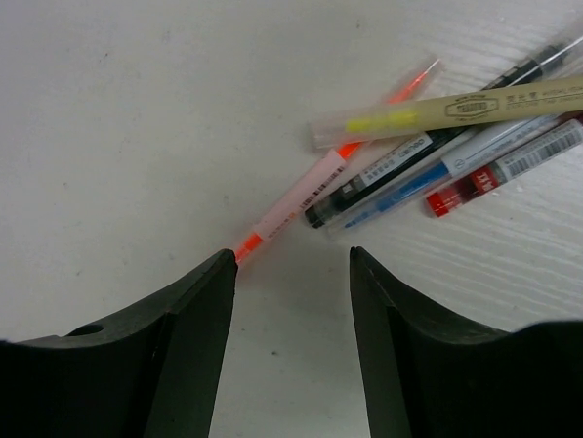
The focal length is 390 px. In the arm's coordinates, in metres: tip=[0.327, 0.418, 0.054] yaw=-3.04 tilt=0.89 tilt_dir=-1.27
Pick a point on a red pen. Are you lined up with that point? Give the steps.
Red pen: pixel (519, 159)
Going straight down, the gripper lands at: (304, 250)
Gap right in the image ≈ 0.083 m
Gap up in the image ≈ 0.036 m
Image right, in the arm's axes = (cos(yaw), sin(yaw)) = (cos(-3.04), sin(-3.04)) = (-0.995, -0.101)
Image up, in the arm's axes = (-sin(yaw), cos(yaw)) = (0.101, -0.995)
Move = gap right × image right + gap up × image up = 0.083 × (-0.995, -0.101) + 0.036 × (0.101, -0.995) = (-0.079, -0.044) m
Goal = tip + move = (0.327, 0.418) + (-0.079, -0.044) = (0.248, 0.374) m
Distance to move = √((-0.079)² + (-0.044)²) = 0.090 m
Lined up (within 0.02 m)? 0.090 ≥ 0.02, so no
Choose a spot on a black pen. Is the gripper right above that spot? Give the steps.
Black pen: pixel (401, 164)
Going straight down, the gripper lands at: (304, 250)
Gap right in the image ≈ 0.041 m
Gap up in the image ≈ 0.035 m
Image right, in the arm's axes = (cos(yaw), sin(yaw)) = (cos(-3.04), sin(-3.04)) = (-0.995, -0.101)
Image up, in the arm's axes = (-sin(yaw), cos(yaw)) = (0.101, -0.995)
Move = gap right × image right + gap up × image up = 0.041 × (-0.995, -0.101) + 0.035 × (0.101, -0.995) = (-0.037, -0.039) m
Goal = tip + move = (0.327, 0.418) + (-0.037, -0.039) = (0.290, 0.379) m
Distance to move = √((-0.037)² + (-0.039)²) = 0.054 m
Lined up (within 0.02 m)? 0.054 ≥ 0.02, so no
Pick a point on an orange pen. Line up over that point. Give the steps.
Orange pen: pixel (313, 179)
Going straight down, the gripper lands at: (304, 250)
Gap right in the image ≈ 0.006 m
Gap up in the image ≈ 0.031 m
Image right, in the arm's axes = (cos(yaw), sin(yaw)) = (cos(-3.04), sin(-3.04)) = (-0.995, -0.101)
Image up, in the arm's axes = (-sin(yaw), cos(yaw)) = (0.101, -0.995)
Move = gap right × image right + gap up × image up = 0.006 × (-0.995, -0.101) + 0.031 × (0.101, -0.995) = (-0.003, -0.031) m
Goal = tip + move = (0.327, 0.418) + (-0.003, -0.031) = (0.324, 0.387) m
Distance to move = √((-0.003)² + (-0.031)²) = 0.031 m
Lined up already (within 0.02 m)? 0.031 ≥ 0.02, so no
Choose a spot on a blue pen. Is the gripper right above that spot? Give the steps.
Blue pen: pixel (420, 179)
Going straight down, the gripper lands at: (304, 250)
Gap right in the image ≈ 0.048 m
Gap up in the image ≈ 0.029 m
Image right, in the arm's axes = (cos(yaw), sin(yaw)) = (cos(-3.04), sin(-3.04)) = (-0.995, -0.101)
Image up, in the arm's axes = (-sin(yaw), cos(yaw)) = (0.101, -0.995)
Move = gap right × image right + gap up × image up = 0.048 × (-0.995, -0.101) + 0.029 × (0.101, -0.995) = (-0.045, -0.034) m
Goal = tip + move = (0.327, 0.418) + (-0.045, -0.034) = (0.282, 0.384) m
Distance to move = √((-0.045)² + (-0.034)²) = 0.056 m
Lined up (within 0.02 m)? 0.056 ≥ 0.02, so no
